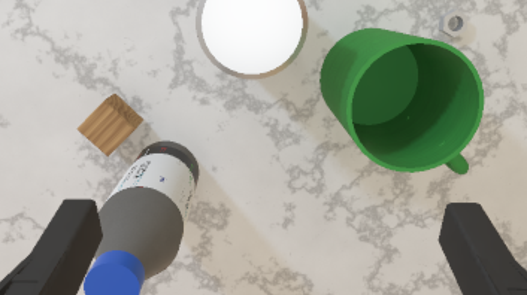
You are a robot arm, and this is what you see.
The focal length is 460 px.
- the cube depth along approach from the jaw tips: 23.4 centimetres
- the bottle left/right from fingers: 7.4 centimetres to the left
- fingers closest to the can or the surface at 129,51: the can
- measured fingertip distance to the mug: 31.7 centimetres
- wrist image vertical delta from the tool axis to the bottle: 11.5 centimetres down
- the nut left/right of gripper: right
